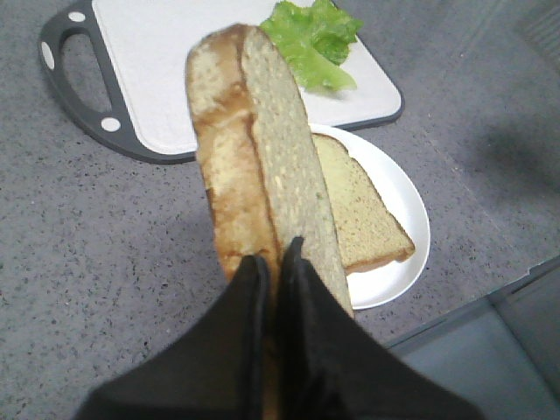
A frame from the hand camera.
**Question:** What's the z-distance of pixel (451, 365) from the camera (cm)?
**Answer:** The estimated depth of pixel (451, 365) from the camera is 113.5 cm.

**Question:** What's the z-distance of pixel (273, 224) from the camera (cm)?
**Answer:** The estimated depth of pixel (273, 224) from the camera is 12.1 cm.

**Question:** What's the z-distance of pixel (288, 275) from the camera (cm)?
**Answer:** The estimated depth of pixel (288, 275) from the camera is 11.0 cm.

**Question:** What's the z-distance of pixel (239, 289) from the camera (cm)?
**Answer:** The estimated depth of pixel (239, 289) from the camera is 10.0 cm.

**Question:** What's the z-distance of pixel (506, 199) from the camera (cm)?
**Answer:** The estimated depth of pixel (506, 199) from the camera is 45.6 cm.

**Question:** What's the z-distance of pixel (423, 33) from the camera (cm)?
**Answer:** The estimated depth of pixel (423, 33) from the camera is 61.3 cm.

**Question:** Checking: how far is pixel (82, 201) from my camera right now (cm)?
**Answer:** Pixel (82, 201) lies at roughly 33.8 cm from the camera.

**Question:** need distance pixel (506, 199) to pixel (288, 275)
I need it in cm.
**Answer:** The Euclidean distance from pixel (506, 199) to pixel (288, 275) measures 41.9 cm.

